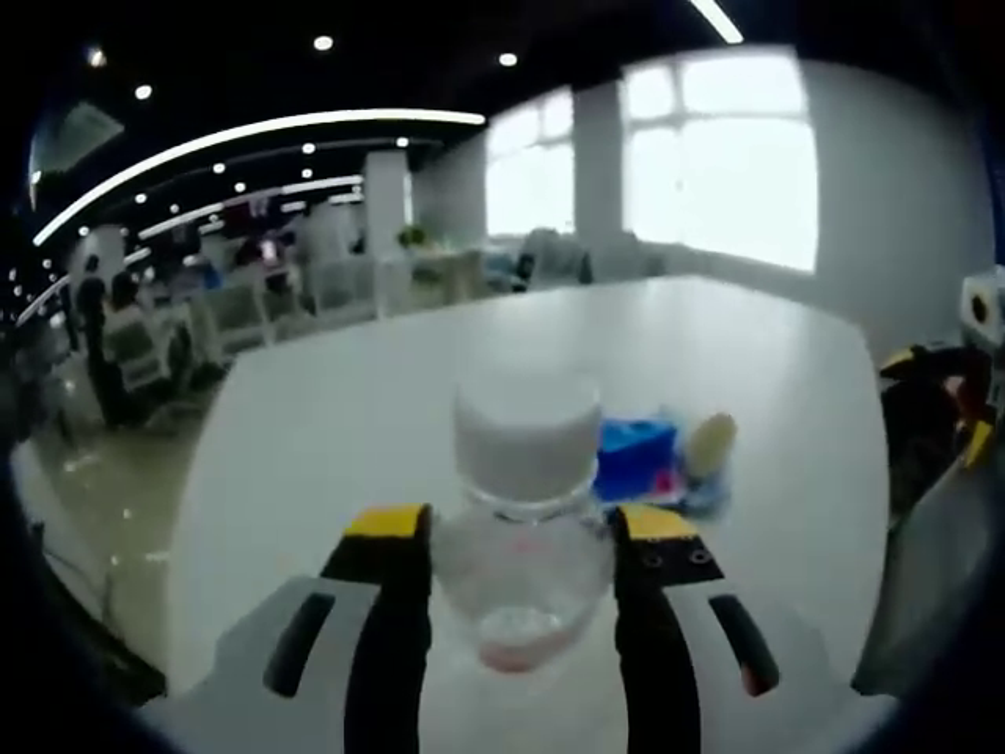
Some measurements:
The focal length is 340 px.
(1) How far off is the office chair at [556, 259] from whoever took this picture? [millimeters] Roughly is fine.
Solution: 2431 mm
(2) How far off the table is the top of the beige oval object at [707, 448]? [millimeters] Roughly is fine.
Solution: 79 mm
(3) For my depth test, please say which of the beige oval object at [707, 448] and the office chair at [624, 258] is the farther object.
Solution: the office chair
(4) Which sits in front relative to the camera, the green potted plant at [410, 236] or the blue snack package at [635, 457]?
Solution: the blue snack package
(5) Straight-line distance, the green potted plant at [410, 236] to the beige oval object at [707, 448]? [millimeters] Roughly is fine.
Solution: 3555 mm
